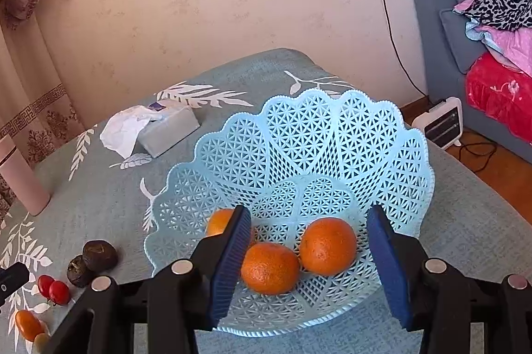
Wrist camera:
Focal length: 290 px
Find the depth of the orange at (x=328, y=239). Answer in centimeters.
~16.4 cm.

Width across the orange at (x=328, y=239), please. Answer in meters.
~0.035 m.

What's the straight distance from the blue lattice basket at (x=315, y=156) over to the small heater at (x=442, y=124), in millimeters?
~1131 mm.

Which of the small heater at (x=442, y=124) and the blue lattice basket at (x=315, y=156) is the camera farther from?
The small heater.

